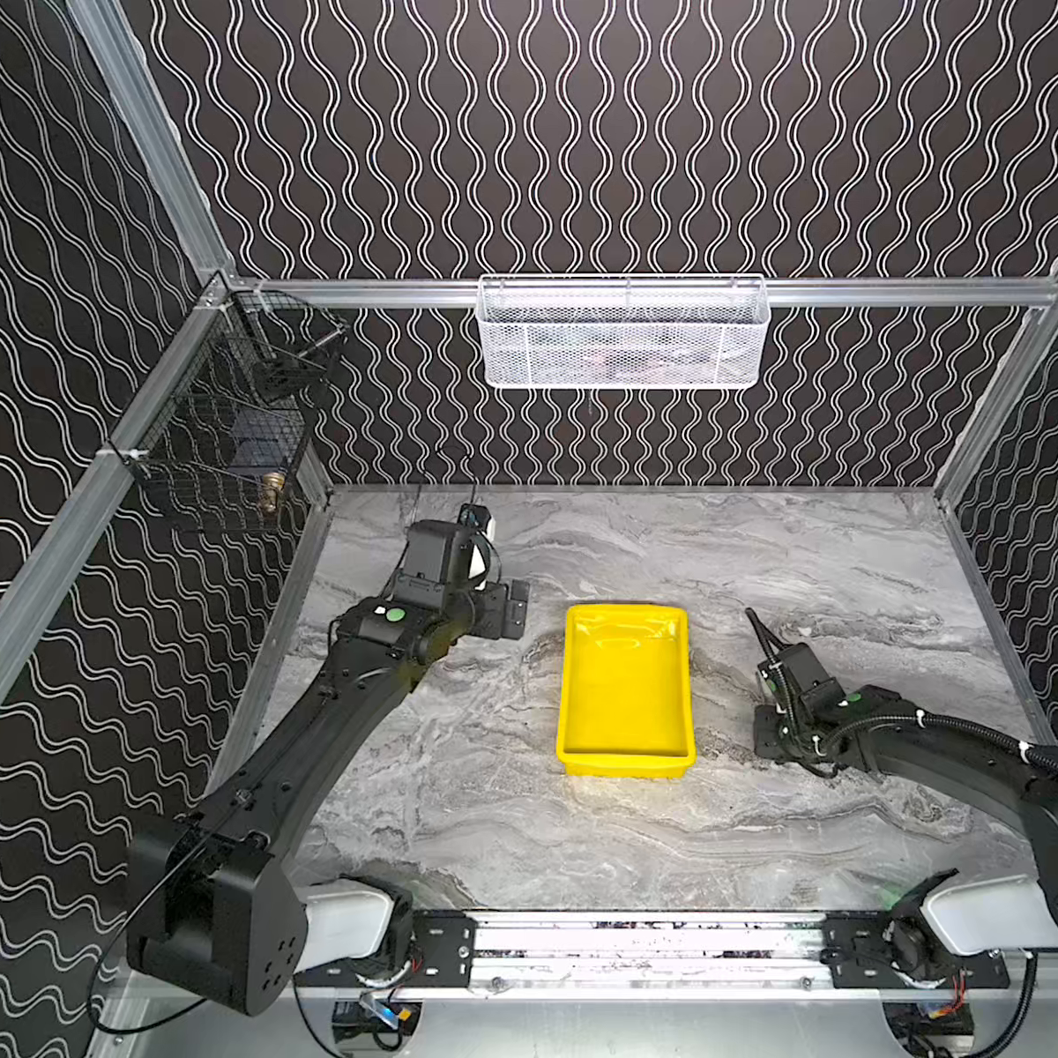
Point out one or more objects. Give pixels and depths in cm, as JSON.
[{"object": "brass fitting in basket", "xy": [272, 480], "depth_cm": 82.9}, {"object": "aluminium base rail", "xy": [743, 951], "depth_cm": 77.2}, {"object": "yellow plastic bin", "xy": [627, 709], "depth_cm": 93.0}]
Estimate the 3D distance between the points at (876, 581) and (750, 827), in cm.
47.9
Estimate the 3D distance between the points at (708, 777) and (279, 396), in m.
0.806
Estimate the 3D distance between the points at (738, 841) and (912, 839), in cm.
22.5
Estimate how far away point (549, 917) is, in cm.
79.3
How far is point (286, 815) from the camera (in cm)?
44.0
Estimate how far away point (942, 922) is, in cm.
63.2
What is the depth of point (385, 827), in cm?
85.4
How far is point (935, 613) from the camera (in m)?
1.060
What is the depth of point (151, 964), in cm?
42.3
